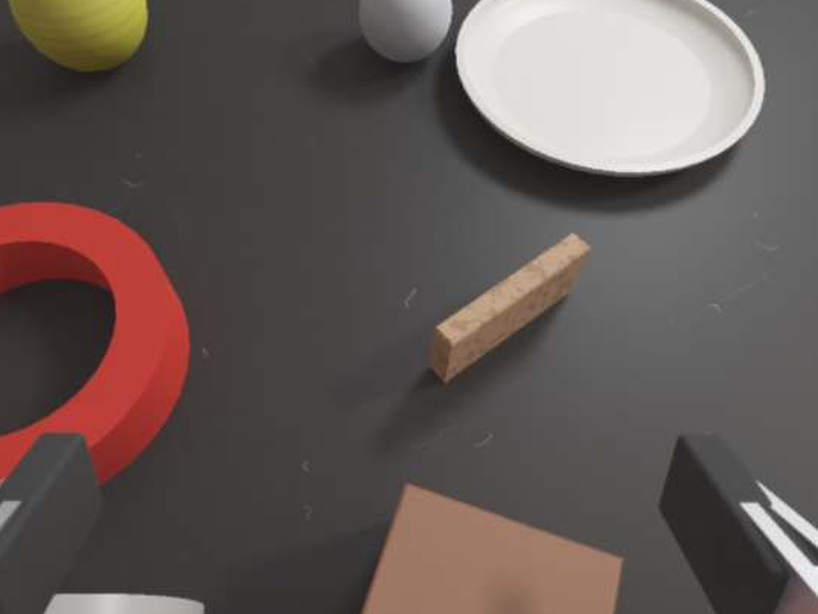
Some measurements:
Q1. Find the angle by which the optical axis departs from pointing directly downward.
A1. approx. 31 degrees

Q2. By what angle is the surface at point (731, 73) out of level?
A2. approx. 30 degrees

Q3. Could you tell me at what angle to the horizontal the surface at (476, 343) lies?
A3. approx. 90 degrees

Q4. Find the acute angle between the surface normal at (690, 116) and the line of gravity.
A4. approx. 0 degrees

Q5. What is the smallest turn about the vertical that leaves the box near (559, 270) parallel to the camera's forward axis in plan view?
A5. approx. 49 degrees

